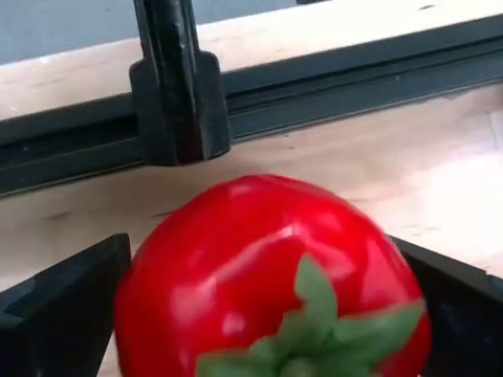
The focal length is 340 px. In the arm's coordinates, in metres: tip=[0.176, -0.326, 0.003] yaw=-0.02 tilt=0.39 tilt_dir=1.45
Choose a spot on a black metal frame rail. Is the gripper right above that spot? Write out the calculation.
Black metal frame rail: pixel (300, 96)
Spot straight below the gripper: (254, 248)
Gap right in the picture ≈ 0.014 m
Gap up in the picture ≈ 0.048 m
Picture right, in the arm's axes = (cos(yaw), sin(yaw)) = (cos(-0.02), sin(-0.02)) = (1.000, -0.020)
Picture up, in the arm's axes = (-sin(yaw), cos(yaw)) = (0.020, 1.000)
Move = gap right * picture right + gap up * picture up = 0.014 * (1.000, -0.020) + 0.048 * (0.020, 1.000) = (0.015, 0.048) m
New position = tip + move = (0.176, -0.326) + (0.015, 0.048) = (0.191, -0.278) m
Length of the move = sqrt(0.015^2 + 0.048^2) = 0.050 m
Lined up (within 0.02 m)? 0.050 >= 0.02, so no
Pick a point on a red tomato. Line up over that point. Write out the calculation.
Red tomato: pixel (268, 283)
Spot straight below the gripper: (254, 248)
Gap right in the picture ≈ -0.003 m
Gap up in the picture ≈ -0.001 m
Picture right, in the arm's axes = (cos(yaw), sin(yaw)) = (cos(-0.02), sin(-0.02)) = (1.000, -0.020)
Picture up, in the arm's axes = (-sin(yaw), cos(yaw)) = (0.020, 1.000)
Move = gap right * picture right + gap up * picture up = -0.003 * (1.000, -0.020) + (-0.001) * (0.020, 1.000) = (-0.003, -0.001) m
New position = tip + move = (0.176, -0.326) + (-0.003, -0.001) = (0.173, -0.327) m
Length of the move = sqrt((-0.003)^2 + (-0.001)^2) = 0.003 m
Lined up already (within 0.02 m)? 0.003 < 0.02, so yes
